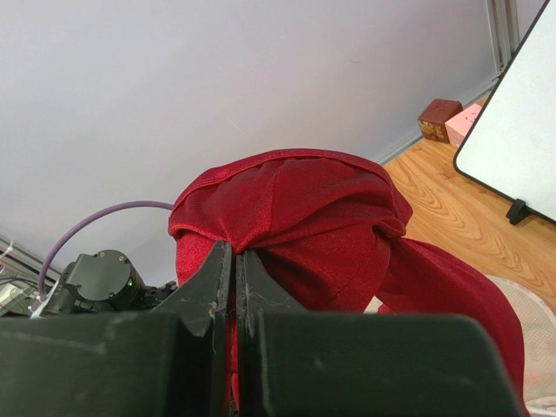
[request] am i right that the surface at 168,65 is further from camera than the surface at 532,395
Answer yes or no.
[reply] Yes.
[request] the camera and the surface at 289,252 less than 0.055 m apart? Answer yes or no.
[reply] No.
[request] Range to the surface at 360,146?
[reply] 0.823 m.
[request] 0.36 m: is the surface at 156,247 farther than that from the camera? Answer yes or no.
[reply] Yes.
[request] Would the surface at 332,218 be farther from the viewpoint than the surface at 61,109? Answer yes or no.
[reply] No.
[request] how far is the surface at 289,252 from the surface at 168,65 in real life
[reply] 0.550 m.
